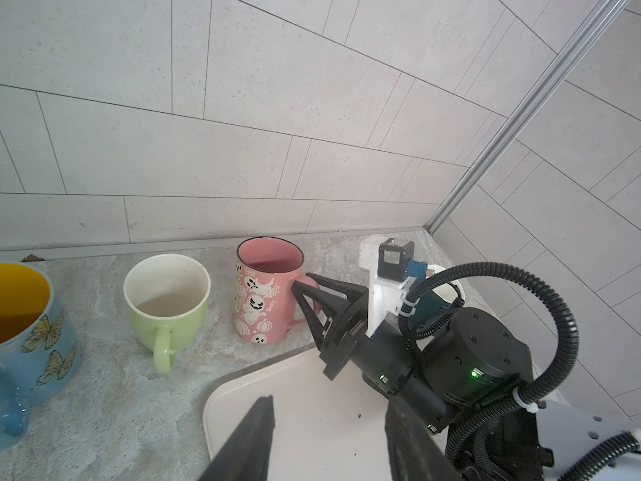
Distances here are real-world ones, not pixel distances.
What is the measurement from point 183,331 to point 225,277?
0.159 meters

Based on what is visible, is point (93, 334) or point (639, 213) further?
point (639, 213)

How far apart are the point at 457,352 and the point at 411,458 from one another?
0.168m

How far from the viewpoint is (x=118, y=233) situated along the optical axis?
0.440 m

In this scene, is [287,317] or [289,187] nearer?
[287,317]

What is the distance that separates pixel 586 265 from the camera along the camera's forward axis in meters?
0.577

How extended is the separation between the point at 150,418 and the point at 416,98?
0.612 m

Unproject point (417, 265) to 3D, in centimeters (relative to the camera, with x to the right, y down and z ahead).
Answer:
(8.9, 2.3, 24.1)

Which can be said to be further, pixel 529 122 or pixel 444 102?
pixel 529 122

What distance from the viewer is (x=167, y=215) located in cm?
45.7

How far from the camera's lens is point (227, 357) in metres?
0.369

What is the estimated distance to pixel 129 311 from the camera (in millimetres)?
276

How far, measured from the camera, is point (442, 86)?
52.1 centimetres

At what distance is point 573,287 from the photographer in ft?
1.953

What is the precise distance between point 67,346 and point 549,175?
0.909 metres

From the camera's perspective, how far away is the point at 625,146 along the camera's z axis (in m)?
0.531

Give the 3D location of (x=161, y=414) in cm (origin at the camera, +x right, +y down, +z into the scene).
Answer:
(-18.1, 18.5, 30.2)

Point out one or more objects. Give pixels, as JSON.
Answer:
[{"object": "green mug", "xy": [167, 300]}, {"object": "blue butterfly mug", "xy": [3, 333]}]
